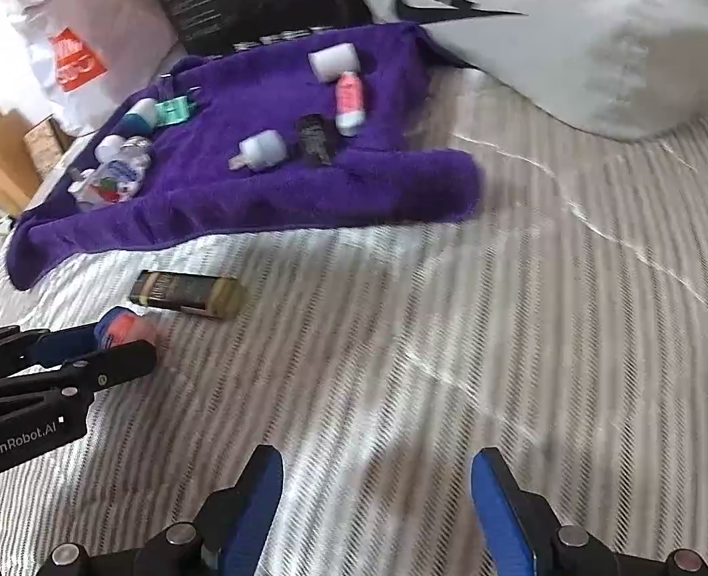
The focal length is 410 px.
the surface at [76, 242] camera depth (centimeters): 27.6
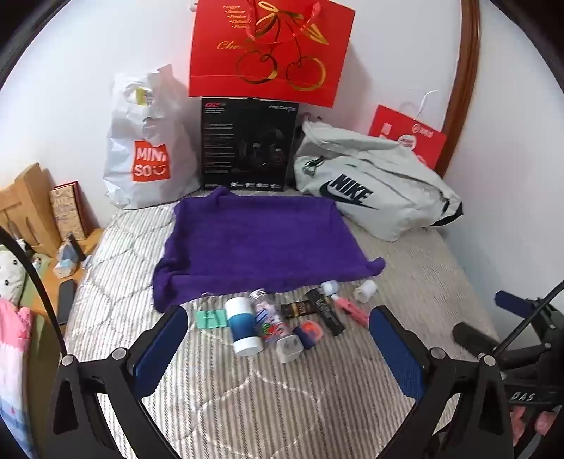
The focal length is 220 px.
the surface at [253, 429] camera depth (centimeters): 18.8
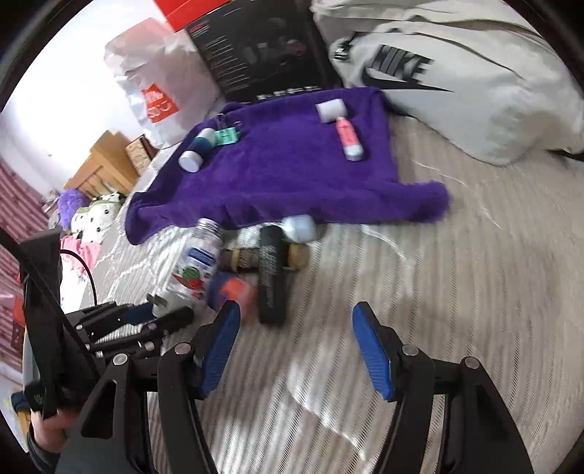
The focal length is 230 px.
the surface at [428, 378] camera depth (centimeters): 5.7
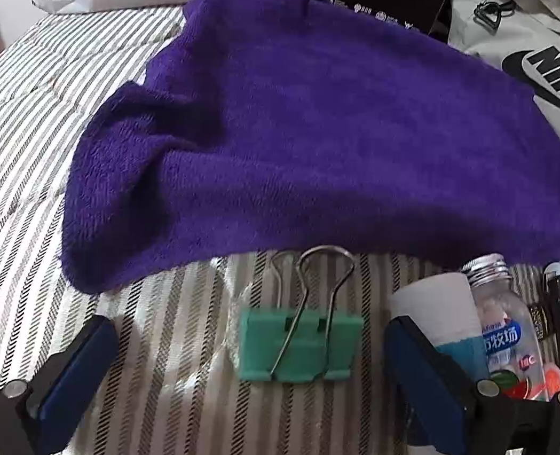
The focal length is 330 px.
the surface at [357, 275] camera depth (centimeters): 14.1
